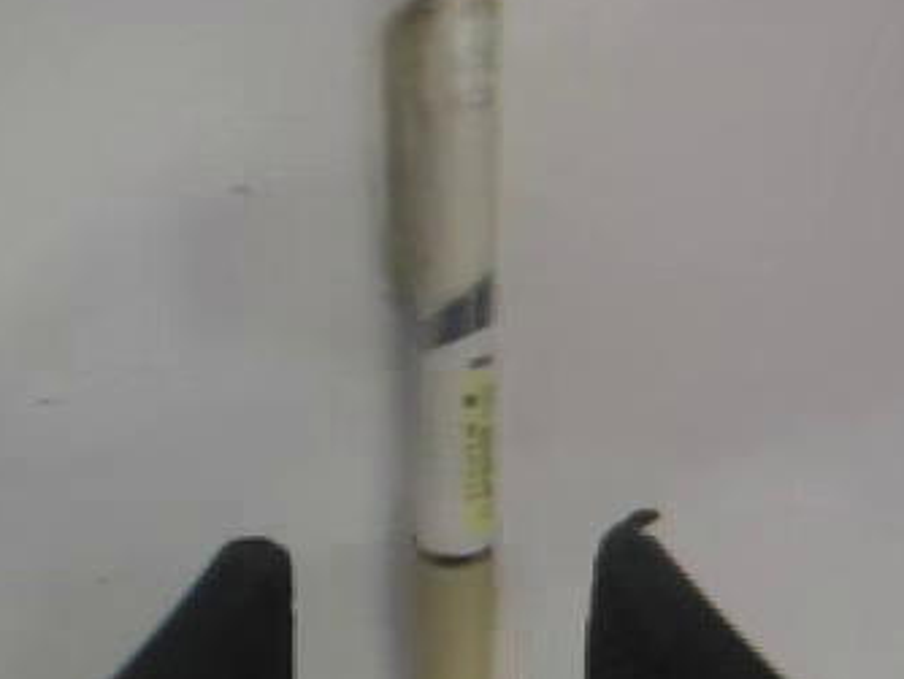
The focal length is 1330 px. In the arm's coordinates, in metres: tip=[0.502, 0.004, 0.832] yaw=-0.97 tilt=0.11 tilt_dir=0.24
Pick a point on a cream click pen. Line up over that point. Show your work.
Cream click pen: at (458, 407)
Going straight down, the gripper lands at: (417, 387)
Offset right in the picture ≈ 0.006 m
Offset up in the picture ≈ -0.004 m
Picture right, in the arm's axes = (cos(yaw), sin(yaw)) = (cos(-0.97), sin(-0.97)) = (0.565, -0.825)
Picture up, in the arm's axes = (-sin(yaw), cos(yaw)) = (0.825, 0.565)
Move = offset right × picture right + offset up × picture up = 0.006 × (0.565, -0.825) + (-0.004) × (0.825, 0.565) = (0.000, -0.007) m
New position = tip + move = (0.502, 0.004) + (0.000, -0.007) = (0.502, -0.003) m
Length of the move = √(0.000² + (-0.007)²) = 0.007 m
Already lined up (within 0.02 m)? 0.007 < 0.02, so yes
